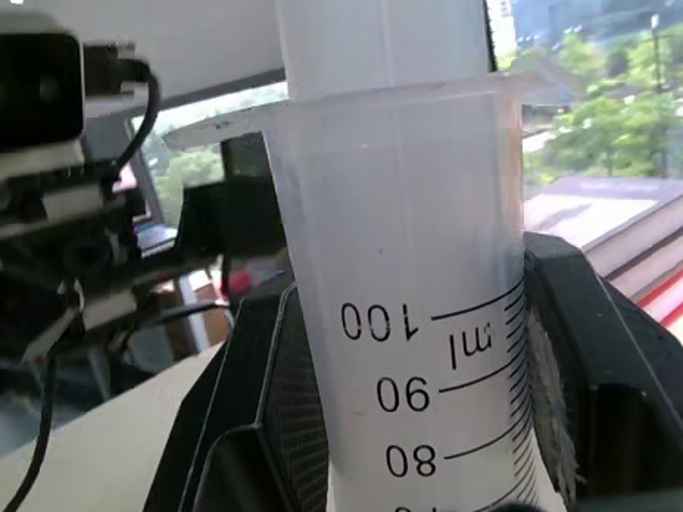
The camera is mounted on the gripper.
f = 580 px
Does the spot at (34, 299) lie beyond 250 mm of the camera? no
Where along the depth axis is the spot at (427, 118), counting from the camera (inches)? Approximately 2.8 in.
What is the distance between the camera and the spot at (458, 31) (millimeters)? That's 73 mm.
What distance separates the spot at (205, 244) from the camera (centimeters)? About 21.2 cm.
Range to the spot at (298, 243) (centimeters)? Estimated at 8.2 cm.
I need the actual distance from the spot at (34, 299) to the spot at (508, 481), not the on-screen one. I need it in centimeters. Estimated: 14.7 cm.
